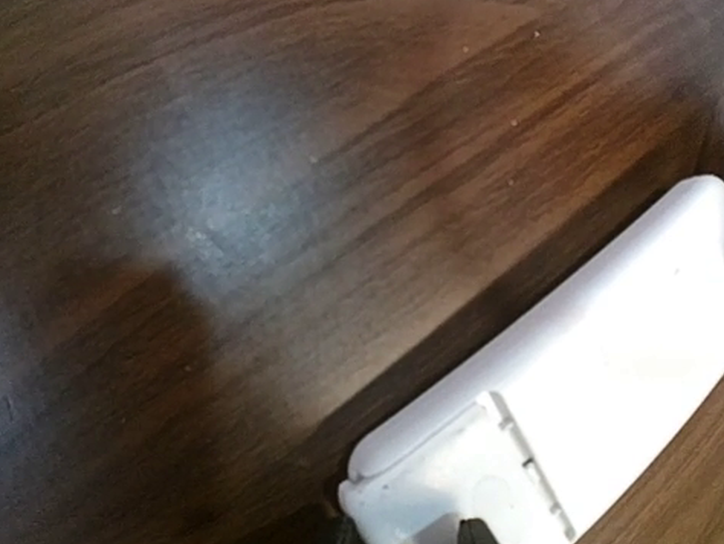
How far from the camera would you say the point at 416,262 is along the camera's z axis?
0.363 feet

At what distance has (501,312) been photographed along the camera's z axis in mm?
118

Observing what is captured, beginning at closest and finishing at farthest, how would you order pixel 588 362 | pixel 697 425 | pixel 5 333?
1. pixel 5 333
2. pixel 588 362
3. pixel 697 425

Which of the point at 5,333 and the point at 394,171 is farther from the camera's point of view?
the point at 394,171

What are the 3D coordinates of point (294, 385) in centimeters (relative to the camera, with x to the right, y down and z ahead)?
(-1.4, 2.3, 10.0)

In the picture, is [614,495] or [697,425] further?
[697,425]

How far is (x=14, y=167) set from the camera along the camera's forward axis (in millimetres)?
82

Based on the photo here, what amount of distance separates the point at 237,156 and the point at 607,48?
0.116 m

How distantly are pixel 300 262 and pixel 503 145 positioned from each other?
0.189 ft

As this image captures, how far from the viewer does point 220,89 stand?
3.82 inches

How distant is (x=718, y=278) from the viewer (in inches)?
4.67

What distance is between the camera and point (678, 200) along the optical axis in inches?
4.63

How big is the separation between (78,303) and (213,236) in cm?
2.9

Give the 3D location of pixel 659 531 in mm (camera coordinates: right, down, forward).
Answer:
(100, 89, 140)

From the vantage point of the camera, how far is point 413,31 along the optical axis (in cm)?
11.2

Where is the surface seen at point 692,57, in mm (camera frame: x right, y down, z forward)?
(123, -82, 153)

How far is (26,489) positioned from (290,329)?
0.064 metres

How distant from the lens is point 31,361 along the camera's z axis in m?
0.083

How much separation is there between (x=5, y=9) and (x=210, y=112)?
0.053m

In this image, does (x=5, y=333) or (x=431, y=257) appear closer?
(x=5, y=333)

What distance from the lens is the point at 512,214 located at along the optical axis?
12.0 cm

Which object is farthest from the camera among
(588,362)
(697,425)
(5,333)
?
(697,425)

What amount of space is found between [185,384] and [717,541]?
0.207 meters
